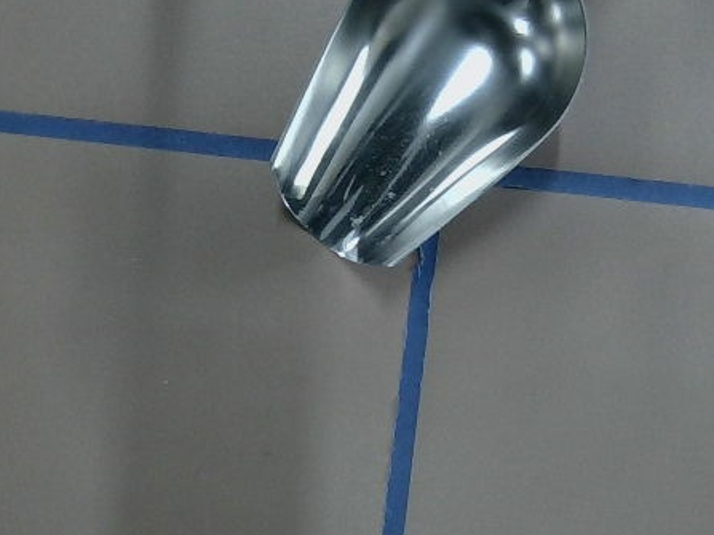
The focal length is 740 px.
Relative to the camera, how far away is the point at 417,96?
12.33 inches

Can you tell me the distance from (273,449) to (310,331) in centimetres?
5.8

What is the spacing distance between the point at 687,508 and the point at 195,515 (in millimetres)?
226

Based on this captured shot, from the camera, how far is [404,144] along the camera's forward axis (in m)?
0.317

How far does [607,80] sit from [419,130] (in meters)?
0.091

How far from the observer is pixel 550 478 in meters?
0.333

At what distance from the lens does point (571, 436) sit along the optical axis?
332 millimetres

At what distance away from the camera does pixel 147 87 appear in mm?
345

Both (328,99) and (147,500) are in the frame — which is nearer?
(328,99)

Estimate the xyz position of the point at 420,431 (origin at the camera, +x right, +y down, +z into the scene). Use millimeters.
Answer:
(29, 76, 337)

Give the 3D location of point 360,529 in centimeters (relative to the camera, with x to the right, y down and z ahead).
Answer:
(0.1, 12.1, 33.9)

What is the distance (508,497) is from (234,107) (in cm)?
21.9

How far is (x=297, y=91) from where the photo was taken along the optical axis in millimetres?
341

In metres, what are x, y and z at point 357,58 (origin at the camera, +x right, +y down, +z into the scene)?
(0.000, -0.087, 0.310)

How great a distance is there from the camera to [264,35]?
13.44 inches

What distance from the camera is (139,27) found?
1.131 feet

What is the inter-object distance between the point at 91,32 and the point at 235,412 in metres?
0.188

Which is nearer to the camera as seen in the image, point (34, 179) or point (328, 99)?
point (328, 99)

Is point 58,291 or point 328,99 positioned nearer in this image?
point 328,99

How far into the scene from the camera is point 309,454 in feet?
1.116

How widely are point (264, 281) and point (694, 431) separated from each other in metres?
0.207
